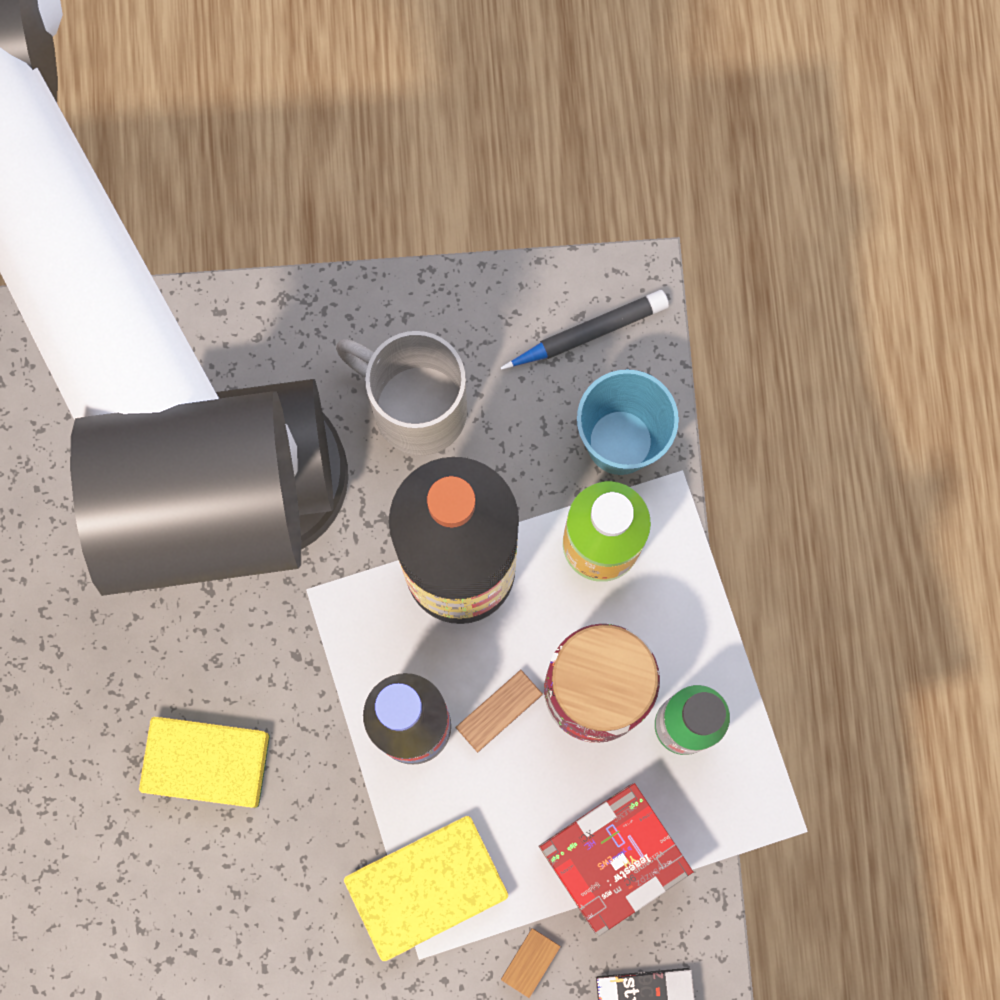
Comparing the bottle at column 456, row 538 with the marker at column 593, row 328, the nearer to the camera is the bottle.
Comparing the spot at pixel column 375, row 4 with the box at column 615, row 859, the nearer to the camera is the box at column 615, row 859.
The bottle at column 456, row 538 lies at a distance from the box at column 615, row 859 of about 1 ft.
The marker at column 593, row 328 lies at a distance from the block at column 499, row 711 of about 1 ft.
